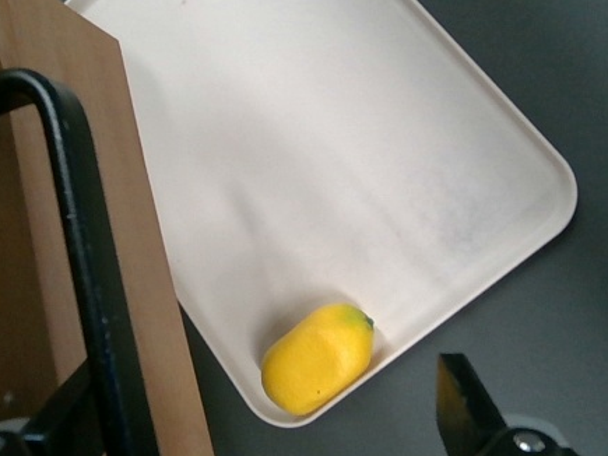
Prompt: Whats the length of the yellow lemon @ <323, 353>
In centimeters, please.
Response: ~8.1 cm

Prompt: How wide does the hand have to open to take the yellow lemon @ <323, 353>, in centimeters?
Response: ~4.8 cm

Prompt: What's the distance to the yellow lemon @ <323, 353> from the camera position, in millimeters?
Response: ~335 mm

